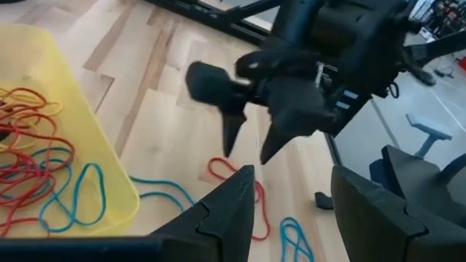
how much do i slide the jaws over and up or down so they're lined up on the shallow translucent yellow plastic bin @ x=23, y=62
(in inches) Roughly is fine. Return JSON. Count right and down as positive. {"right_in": -12, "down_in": -1}
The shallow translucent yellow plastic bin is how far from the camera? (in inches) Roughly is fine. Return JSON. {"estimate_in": 13}
